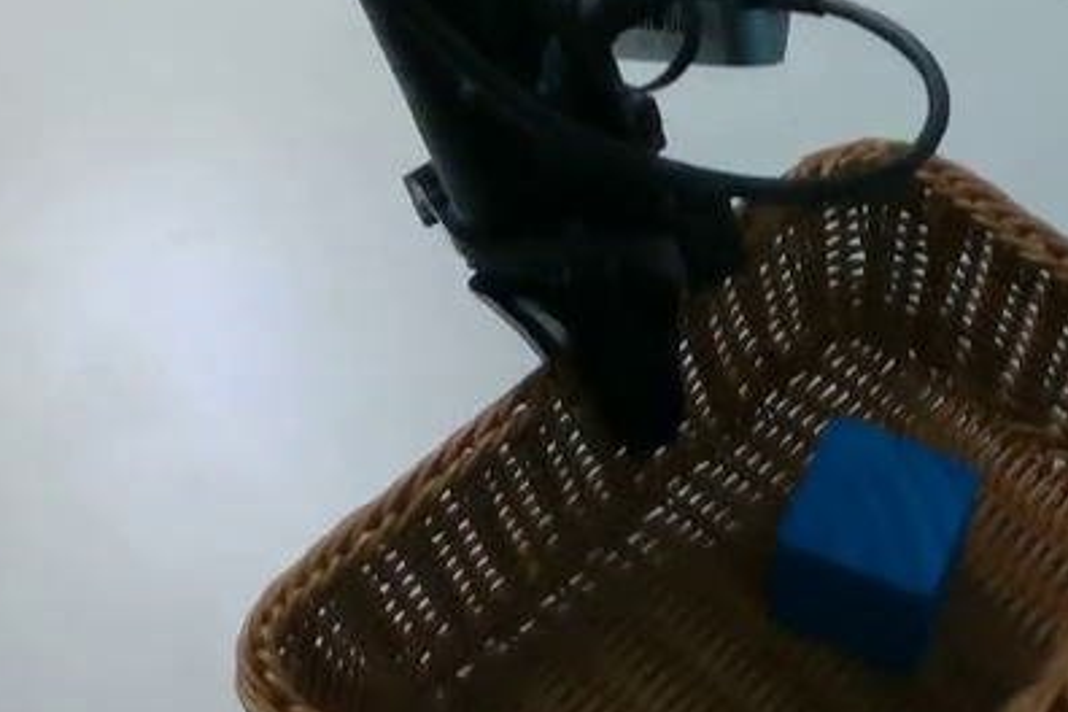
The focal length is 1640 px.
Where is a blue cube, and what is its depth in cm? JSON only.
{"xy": [872, 532], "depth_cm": 49.7}
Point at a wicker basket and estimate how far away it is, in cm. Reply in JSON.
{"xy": [529, 640], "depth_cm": 53.3}
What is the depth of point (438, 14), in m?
0.394
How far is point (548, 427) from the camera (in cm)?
52.2
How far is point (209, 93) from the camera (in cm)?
72.0
